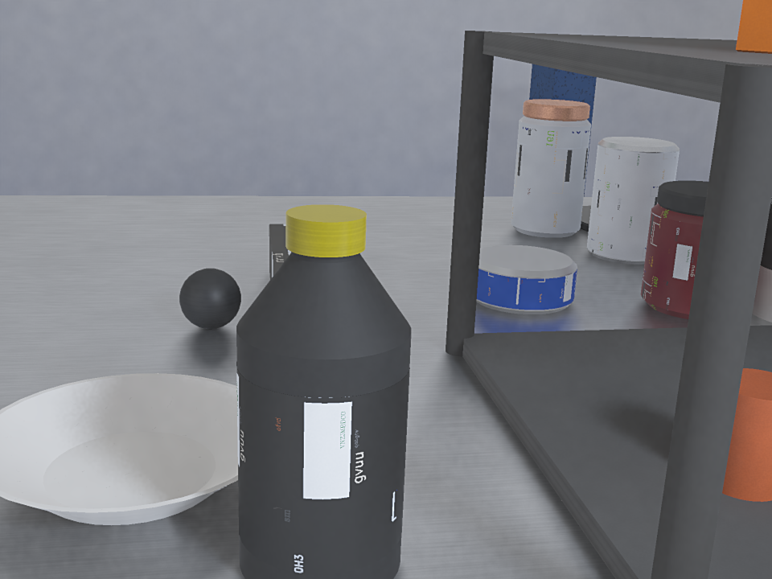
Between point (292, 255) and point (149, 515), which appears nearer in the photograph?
point (292, 255)

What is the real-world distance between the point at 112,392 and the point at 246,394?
17.8 centimetres

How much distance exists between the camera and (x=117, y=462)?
443mm

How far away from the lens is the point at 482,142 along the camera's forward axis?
0.566 meters

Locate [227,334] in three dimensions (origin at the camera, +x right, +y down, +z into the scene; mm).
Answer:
(-111, 32, 629)

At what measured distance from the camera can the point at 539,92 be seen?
8.862 feet

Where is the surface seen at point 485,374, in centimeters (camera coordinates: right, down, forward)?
(6.1, 5.2, 55.5)

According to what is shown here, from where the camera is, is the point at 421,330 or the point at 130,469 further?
the point at 421,330

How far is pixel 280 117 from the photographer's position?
139.36 inches

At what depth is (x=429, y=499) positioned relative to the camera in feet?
1.407

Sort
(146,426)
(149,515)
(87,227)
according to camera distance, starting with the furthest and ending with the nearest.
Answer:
(87,227) > (146,426) > (149,515)

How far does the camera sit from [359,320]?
12.85 inches

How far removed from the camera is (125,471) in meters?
0.435

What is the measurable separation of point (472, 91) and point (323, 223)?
263 mm

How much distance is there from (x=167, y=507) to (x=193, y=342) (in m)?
0.241

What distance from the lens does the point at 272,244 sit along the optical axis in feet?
2.324

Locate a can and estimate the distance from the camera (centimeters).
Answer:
[627,195], 82.6 centimeters

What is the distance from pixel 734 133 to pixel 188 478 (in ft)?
0.953
